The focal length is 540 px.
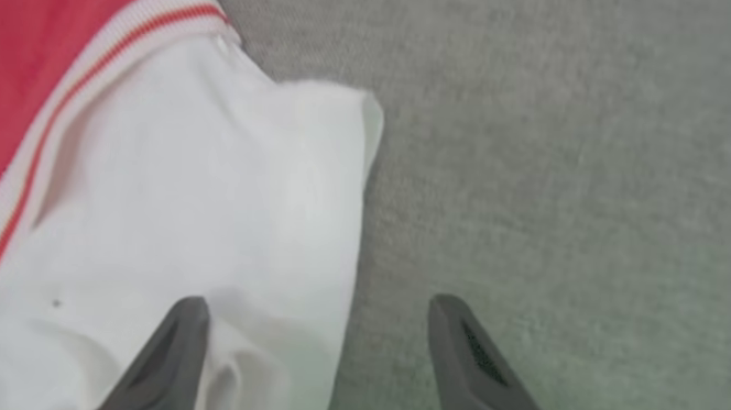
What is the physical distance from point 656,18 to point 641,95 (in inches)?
0.84

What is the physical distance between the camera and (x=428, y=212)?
12.3cm

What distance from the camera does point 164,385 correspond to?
0.249 feet

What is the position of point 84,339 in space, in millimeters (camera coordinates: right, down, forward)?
(-58, 28, 106)

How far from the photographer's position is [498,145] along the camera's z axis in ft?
0.416

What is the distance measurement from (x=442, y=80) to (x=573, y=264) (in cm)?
5.1

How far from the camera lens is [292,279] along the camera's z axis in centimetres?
10.7

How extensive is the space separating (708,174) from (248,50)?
10.9 cm

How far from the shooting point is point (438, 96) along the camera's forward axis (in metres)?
0.131

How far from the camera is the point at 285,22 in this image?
0.458ft

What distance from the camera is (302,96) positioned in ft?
0.378

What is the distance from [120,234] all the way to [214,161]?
0.085 ft

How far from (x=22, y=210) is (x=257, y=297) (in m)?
0.060

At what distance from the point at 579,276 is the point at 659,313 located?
0.016m

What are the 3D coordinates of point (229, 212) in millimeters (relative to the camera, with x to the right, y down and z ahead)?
(-28, 2, 111)

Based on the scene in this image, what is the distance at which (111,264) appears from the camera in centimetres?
11.1

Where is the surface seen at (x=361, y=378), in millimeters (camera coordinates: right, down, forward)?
(-1, 37, 115)

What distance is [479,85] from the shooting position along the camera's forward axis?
13.2cm
